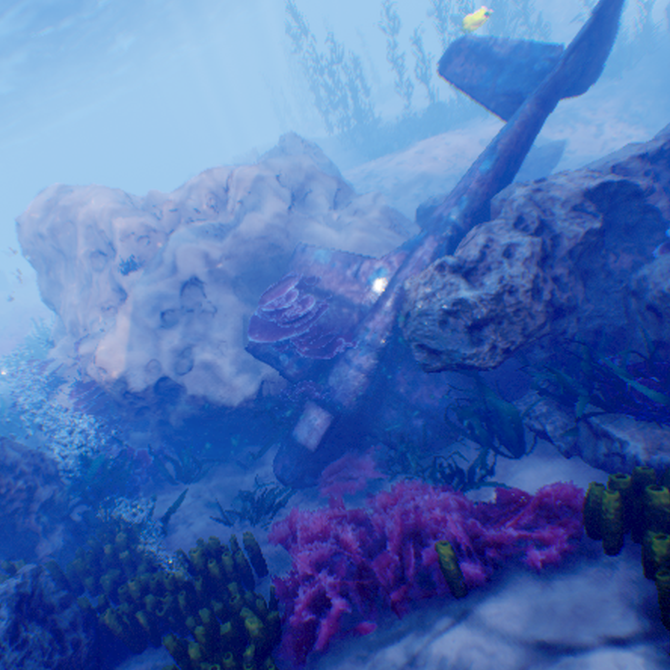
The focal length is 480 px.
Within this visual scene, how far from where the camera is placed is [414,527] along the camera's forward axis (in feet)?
17.4

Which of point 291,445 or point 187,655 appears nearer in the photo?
point 187,655

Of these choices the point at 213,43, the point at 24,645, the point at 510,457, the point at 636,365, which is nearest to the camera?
the point at 24,645

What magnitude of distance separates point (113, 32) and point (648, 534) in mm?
41864

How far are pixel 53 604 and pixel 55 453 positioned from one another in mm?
6729

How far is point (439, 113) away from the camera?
984 inches

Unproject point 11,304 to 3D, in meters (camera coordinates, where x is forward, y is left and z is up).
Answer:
(31.28, 22.29, 2.06)

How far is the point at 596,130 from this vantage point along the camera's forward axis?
61.8 feet

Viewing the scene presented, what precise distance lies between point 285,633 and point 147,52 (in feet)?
181

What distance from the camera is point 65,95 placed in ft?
151

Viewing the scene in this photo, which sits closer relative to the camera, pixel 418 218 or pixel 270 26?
pixel 418 218

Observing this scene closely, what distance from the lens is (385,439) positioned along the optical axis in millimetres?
8789

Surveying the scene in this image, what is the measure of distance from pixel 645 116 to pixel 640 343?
15.7 metres

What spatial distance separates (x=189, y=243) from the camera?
10842 mm

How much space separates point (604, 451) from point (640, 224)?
12.2ft

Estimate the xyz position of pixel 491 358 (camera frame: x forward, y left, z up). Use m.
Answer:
(6.57, -2.00, -0.35)

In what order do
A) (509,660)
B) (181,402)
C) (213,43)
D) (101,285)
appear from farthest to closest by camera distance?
(213,43) → (101,285) → (181,402) → (509,660)

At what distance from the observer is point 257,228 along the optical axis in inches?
435

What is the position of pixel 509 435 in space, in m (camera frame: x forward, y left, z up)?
(7.07, -2.43, -1.47)

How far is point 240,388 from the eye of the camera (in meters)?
9.92

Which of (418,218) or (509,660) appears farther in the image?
(418,218)

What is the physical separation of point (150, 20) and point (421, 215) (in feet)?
113

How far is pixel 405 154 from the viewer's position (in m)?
20.4
